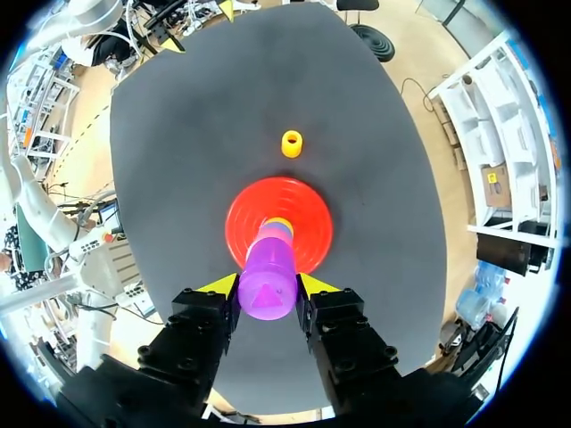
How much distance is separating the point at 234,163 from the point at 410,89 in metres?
1.475

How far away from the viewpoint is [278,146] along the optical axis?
0.992 ft

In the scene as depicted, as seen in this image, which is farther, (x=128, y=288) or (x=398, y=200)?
(x=128, y=288)

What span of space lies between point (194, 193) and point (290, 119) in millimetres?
214

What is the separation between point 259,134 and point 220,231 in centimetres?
18.0

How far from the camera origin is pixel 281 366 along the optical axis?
1.035 feet

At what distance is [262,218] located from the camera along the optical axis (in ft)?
0.934

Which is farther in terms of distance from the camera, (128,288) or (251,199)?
(128,288)

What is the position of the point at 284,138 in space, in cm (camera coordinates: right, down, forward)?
(1.3, -9.7, 25.1)

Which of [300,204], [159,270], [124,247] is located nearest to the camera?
[300,204]

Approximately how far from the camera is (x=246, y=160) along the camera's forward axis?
1.010 feet

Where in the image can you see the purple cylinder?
(267, 283)

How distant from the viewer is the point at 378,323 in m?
0.296

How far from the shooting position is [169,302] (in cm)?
33.4

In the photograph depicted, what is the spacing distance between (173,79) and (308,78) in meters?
0.301

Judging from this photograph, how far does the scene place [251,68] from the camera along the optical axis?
0.299 metres

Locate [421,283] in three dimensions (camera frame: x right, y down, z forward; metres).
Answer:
(0.311, 0.161, 0.285)

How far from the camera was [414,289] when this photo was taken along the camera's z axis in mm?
287
